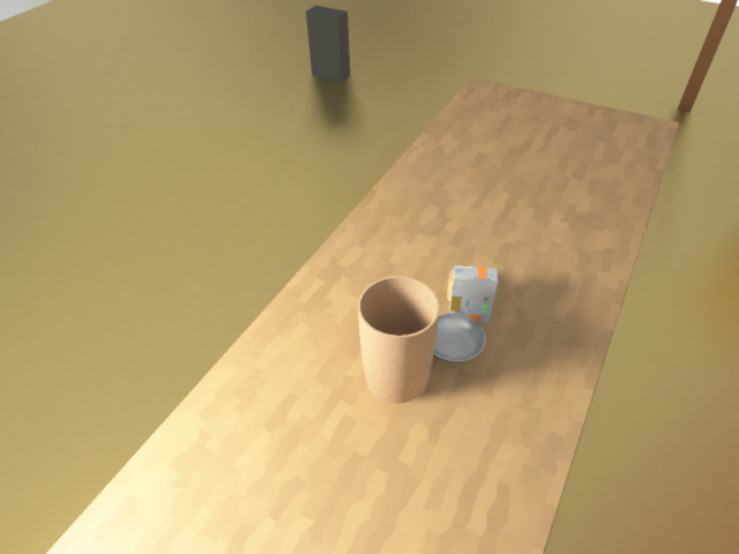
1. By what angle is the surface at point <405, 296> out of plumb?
0°.
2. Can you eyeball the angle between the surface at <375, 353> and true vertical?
1°.
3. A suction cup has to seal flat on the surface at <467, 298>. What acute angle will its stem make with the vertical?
90°.
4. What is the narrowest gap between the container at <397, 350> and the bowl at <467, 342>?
13 millimetres.
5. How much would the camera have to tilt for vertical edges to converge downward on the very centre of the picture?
45°.
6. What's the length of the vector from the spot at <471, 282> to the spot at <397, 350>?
253 millimetres.
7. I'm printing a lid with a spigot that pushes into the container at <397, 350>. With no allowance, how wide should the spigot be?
126 millimetres.
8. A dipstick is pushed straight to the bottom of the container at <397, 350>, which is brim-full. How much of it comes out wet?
197 millimetres.
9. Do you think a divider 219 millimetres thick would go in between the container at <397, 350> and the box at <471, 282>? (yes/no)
No.
